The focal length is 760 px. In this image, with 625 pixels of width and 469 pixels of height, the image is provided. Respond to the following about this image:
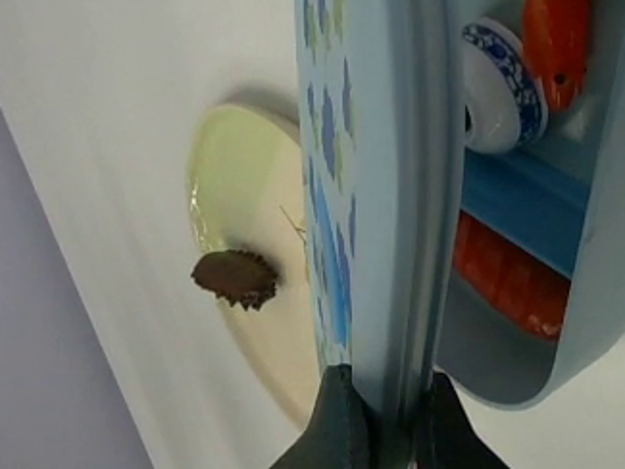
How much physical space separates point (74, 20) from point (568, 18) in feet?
1.541

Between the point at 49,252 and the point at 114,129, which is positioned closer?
the point at 114,129

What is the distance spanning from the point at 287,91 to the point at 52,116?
0.439 meters

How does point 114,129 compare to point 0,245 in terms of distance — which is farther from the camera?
point 0,245

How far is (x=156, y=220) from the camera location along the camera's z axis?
0.594m

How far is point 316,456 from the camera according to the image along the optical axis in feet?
0.313

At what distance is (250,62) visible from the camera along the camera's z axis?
0.382 metres

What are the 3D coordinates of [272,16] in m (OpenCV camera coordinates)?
(-0.017, -0.097, 0.350)

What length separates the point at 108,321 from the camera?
2.868 feet

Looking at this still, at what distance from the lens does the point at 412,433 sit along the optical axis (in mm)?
115

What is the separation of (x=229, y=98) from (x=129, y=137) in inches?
7.28

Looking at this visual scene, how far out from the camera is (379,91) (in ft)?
0.279

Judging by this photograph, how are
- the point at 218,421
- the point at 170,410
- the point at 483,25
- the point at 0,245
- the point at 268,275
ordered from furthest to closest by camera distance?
1. the point at 0,245
2. the point at 170,410
3. the point at 218,421
4. the point at 268,275
5. the point at 483,25

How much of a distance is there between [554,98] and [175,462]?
0.757 meters

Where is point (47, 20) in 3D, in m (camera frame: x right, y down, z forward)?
(-0.209, -0.170, 0.642)

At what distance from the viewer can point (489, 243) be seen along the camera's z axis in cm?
23.4

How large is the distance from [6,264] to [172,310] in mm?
404

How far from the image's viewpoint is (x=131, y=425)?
1.038 m

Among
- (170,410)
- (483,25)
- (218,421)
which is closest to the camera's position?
(483,25)

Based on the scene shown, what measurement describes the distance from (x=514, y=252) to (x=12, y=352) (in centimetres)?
86.9

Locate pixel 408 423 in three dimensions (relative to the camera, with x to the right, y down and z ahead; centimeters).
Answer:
(1.5, 2.9, 11.4)

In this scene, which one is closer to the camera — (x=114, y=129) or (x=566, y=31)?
(x=566, y=31)

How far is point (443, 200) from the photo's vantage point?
8.9 centimetres
